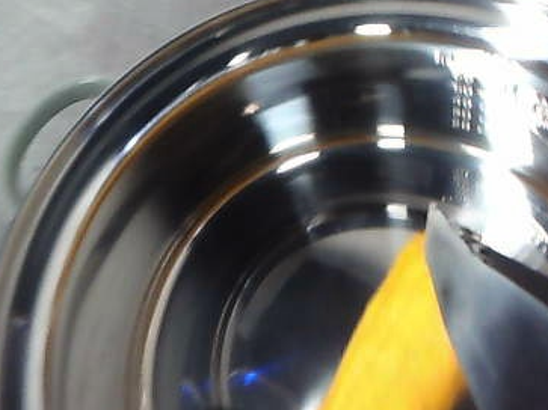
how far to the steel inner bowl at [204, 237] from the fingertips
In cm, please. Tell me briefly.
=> Something like 17.1 cm.
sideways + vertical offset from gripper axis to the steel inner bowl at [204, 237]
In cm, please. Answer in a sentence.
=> Shift 0.1 cm to the left and 9.1 cm down.
